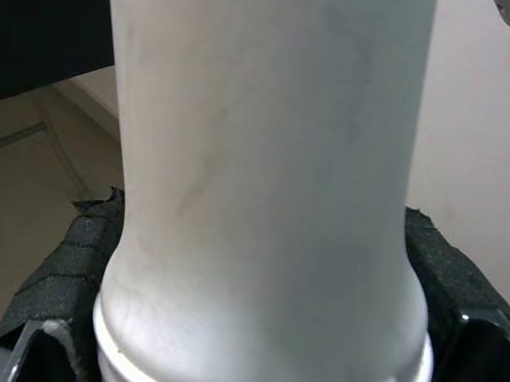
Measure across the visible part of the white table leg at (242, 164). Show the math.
Real size ≈ 4.5 cm
Edge pixels: (122, 161), (409, 170)
Size in the image = √((409 - 122)² + (170 - 161)²) = 287 px
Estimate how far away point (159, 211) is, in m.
0.06
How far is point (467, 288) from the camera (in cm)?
6.4
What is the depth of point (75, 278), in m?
0.07
